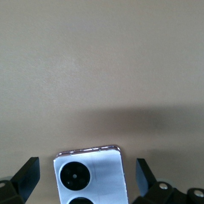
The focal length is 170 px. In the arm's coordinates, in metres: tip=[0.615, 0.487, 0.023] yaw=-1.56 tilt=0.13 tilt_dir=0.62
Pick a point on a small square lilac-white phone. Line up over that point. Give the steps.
Small square lilac-white phone: pixel (90, 174)
Where the gripper would land: (90, 158)
Error right in the image ≈ 0.000 m
Error up in the image ≈ -0.018 m
Image right, in the arm's axes = (cos(yaw), sin(yaw)) = (cos(-1.56), sin(-1.56)) = (0.011, -1.000)
Image up, in the arm's axes = (-sin(yaw), cos(yaw)) = (1.000, 0.011)
Move = error right × image right + error up × image up = 0.000 × (0.011, -1.000) + (-0.018) × (1.000, 0.011) = (-0.018, 0.000) m
Goal = tip + move = (0.615, 0.487) + (-0.018, 0.000) = (0.597, 0.487) m
Distance to move = √((-0.018)² + 0.000²) = 0.018 m
Already lined up (within 0.02 m)? 0.018 < 0.02, so yes
